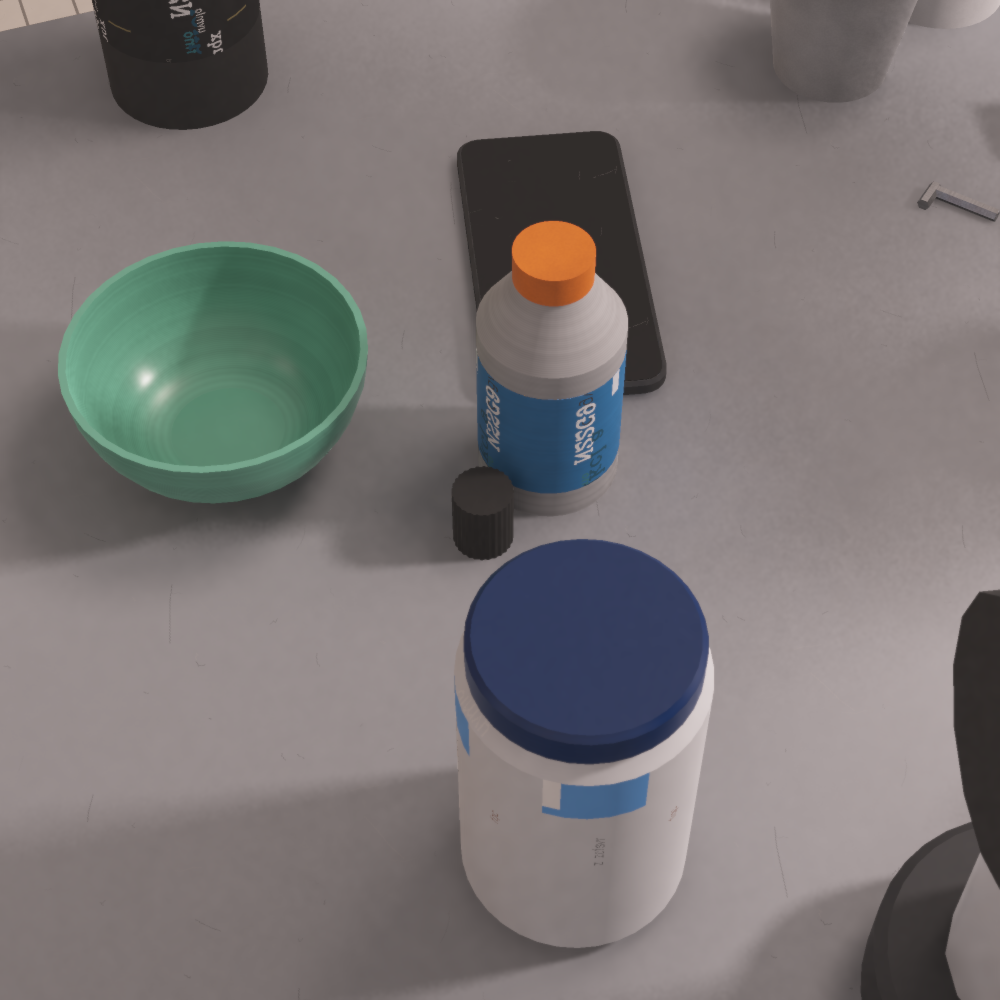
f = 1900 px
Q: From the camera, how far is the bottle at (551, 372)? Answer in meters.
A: 0.689 m
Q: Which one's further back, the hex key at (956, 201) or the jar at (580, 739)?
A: The hex key
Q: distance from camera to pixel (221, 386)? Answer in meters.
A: 0.792 m
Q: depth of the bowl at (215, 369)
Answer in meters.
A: 0.796 m
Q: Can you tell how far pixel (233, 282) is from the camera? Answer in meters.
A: 0.786 m
